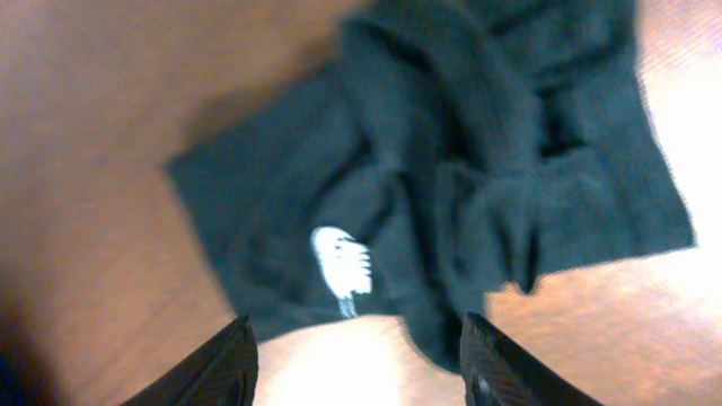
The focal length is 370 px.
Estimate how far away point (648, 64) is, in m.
0.175
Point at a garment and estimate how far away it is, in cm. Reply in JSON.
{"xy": [459, 147], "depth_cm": 19.9}
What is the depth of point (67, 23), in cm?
26.5
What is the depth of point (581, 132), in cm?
18.4
